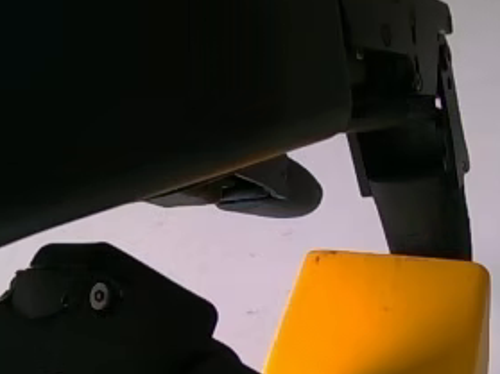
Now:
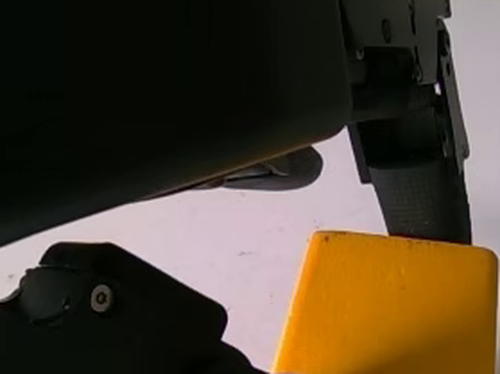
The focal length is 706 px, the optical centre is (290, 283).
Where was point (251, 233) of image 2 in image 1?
[260, 293]
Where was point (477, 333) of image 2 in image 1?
moved
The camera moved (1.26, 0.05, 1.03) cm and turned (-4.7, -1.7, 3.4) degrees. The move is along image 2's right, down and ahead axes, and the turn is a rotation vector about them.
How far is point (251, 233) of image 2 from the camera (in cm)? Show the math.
Match in image 1: (260, 293)
Lens distortion: small
With the camera's turn undone = (260, 293) rotated by (4.7, 1.7, -3.4) degrees = (280, 236)
Disparity in x = 280 - 251 = 29 px
Pixels from centre = 280 - 290 = -10 px
Depth = (focal length · move right - pixels from centre · move ahead) / disparity = (706 · 1.26 - (-10) · 1.03) / 29 = (889.56 - (-10.3)) / 29 = 899.86 / 29 = 31.0 cm
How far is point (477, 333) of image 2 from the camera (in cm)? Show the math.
Match in image 1: it moved, so can't triangulate
Depth ≈ 14.5 cm
